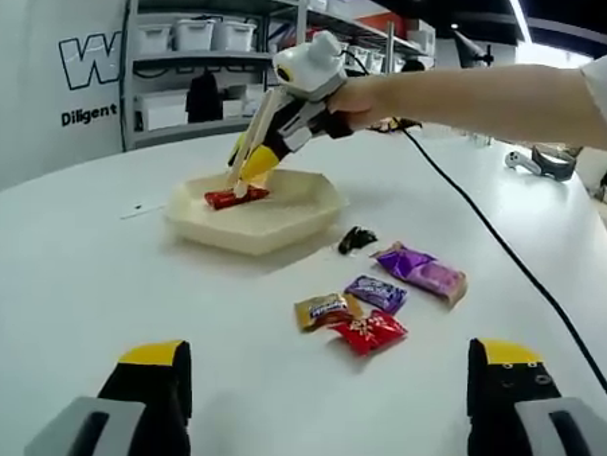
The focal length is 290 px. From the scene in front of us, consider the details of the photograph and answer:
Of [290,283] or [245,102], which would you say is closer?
[290,283]

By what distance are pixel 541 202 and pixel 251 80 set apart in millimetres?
2949

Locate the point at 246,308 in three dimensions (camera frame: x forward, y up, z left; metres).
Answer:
(0.202, -0.059, 0.043)

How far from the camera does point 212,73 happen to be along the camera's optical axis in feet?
7.91

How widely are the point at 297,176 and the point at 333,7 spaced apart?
3.02 m

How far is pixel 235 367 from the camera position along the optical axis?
15.3 centimetres

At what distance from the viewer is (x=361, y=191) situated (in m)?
0.44

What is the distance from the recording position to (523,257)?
254 millimetres

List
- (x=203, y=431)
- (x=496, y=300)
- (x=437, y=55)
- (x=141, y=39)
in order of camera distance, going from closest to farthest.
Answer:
(x=203, y=431), (x=496, y=300), (x=141, y=39), (x=437, y=55)

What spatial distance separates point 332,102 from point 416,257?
0.712 ft

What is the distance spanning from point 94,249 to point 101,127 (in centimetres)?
259.9

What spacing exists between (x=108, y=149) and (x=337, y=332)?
2830 mm

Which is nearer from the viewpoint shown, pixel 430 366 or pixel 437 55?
pixel 430 366

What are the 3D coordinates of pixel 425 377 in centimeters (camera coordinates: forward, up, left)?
(14.2, -9.0, -7.1)

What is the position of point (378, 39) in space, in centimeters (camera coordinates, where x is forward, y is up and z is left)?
(311.6, 252.7, -94.9)

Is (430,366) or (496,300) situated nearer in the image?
(430,366)

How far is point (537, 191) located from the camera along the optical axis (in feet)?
1.65

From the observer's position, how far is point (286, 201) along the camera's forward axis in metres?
0.38

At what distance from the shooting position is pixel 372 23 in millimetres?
3305

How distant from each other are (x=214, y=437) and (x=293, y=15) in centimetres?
316.3

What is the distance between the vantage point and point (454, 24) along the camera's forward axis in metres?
3.62

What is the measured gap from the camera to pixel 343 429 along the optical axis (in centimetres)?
11.7

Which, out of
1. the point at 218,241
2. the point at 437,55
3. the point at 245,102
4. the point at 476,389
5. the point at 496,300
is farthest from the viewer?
the point at 437,55
